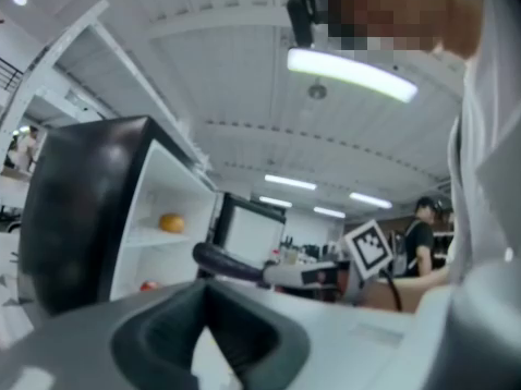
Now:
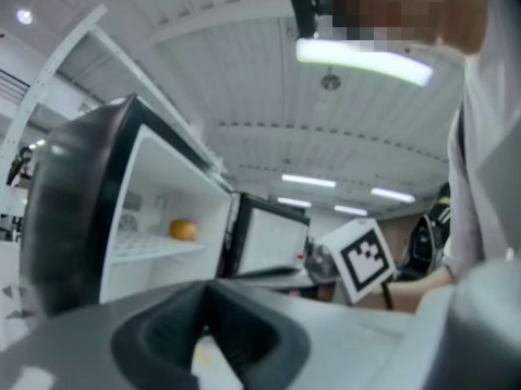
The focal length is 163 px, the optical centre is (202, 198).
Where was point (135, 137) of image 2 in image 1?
[147, 150]
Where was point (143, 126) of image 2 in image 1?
[153, 141]
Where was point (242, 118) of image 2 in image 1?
[230, 118]
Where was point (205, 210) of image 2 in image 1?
[192, 207]
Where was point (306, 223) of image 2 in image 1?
[283, 222]
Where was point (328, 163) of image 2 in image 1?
[310, 167]
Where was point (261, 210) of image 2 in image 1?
[242, 209]
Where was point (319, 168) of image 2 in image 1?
[301, 171]
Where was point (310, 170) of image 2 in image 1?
[292, 172]
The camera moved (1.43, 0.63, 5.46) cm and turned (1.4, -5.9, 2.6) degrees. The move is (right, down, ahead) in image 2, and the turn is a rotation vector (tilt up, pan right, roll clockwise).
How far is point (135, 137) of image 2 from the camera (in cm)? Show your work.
Match in image 1: (147, 150)
Lens distortion: small
With the camera's turn undone = (147, 150) rotated by (-1.4, 5.9, -2.6) degrees = (163, 158)
Parallax in x = 163 − 135 = 28 px
Pixels from centre = 163 − 202 = -39 px
Depth = (focal length × move right − pixels from centre × move ahead) / parallax = (163 × 1.43 − (-39) × 5.46) / 28 = (233.09 − (-212.94)) / 28 = 446.03 / 28 = 15.9 cm
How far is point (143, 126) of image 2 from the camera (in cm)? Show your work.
Match in image 1: (153, 141)
Lens distortion: too large to triangulate
Depth ≈ 15.6 cm
